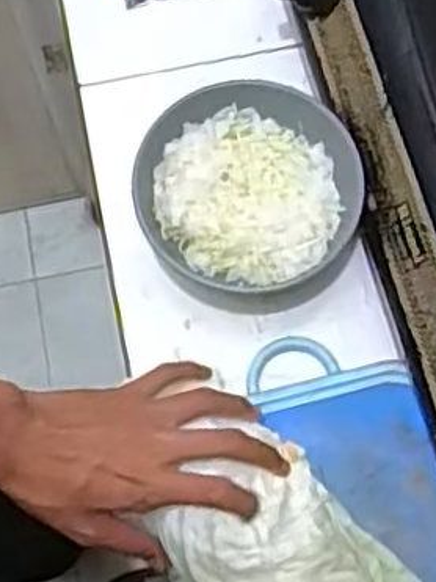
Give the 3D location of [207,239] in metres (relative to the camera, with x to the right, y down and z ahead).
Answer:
(-0.007, -0.037, 0.682)

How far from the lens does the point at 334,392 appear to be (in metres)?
0.675

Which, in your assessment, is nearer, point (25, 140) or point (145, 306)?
point (145, 306)

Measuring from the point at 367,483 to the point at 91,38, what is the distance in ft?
1.632

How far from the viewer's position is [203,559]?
58.3cm

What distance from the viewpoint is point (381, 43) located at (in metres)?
0.648

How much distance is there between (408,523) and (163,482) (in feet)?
0.627

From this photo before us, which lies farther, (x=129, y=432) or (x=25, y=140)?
(x=25, y=140)

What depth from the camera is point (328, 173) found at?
0.699m

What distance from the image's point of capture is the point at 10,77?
123.7cm

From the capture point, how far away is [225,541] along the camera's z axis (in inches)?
22.72

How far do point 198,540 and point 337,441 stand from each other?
13.1cm

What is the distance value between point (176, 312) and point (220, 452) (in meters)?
0.170

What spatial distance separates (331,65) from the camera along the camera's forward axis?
699 mm

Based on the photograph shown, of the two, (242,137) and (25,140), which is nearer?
(242,137)

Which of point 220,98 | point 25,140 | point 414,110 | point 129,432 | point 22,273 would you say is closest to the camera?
point 129,432

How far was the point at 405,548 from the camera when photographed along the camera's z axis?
25.22 inches

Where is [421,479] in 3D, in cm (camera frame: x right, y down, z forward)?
(14.0, 12.9, 65.4)

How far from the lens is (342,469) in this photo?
0.652 metres

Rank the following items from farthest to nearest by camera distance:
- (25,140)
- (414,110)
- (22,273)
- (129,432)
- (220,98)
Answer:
(22,273) > (25,140) > (220,98) > (414,110) > (129,432)

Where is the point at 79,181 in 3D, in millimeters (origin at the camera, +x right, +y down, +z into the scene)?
(-228, -181, 1563)

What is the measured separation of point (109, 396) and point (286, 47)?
1.160ft

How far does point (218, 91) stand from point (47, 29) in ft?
1.600
